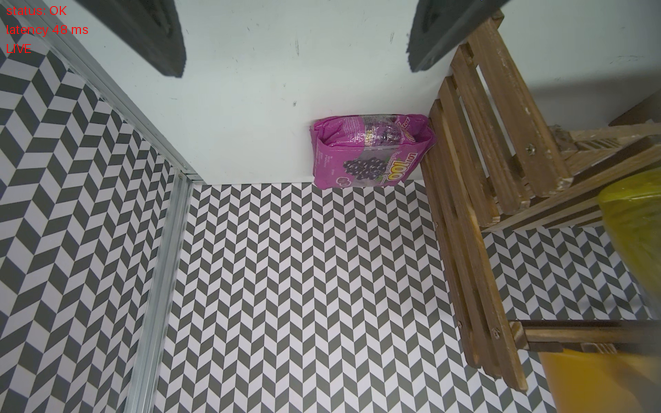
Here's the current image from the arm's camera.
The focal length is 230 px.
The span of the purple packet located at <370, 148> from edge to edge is 17 cm.
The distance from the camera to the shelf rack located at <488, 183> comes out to 22 cm.
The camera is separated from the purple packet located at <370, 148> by 32 cm.
